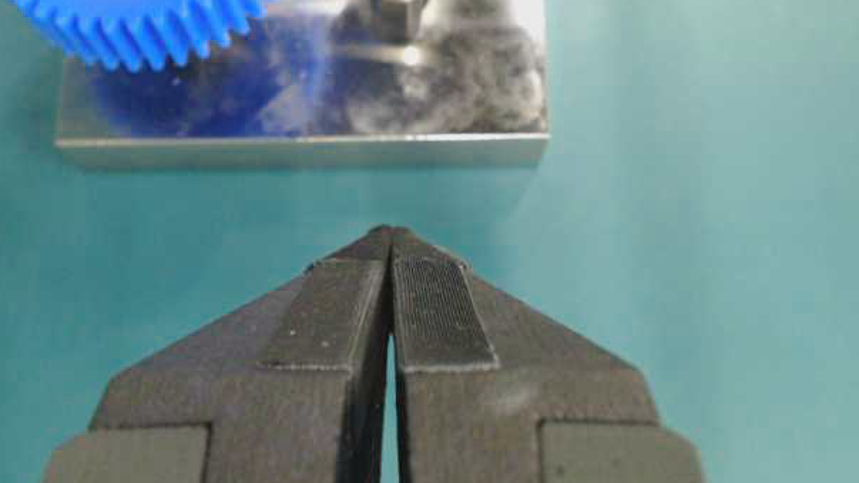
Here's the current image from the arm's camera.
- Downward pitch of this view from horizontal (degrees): 73
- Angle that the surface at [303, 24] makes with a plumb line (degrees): 89
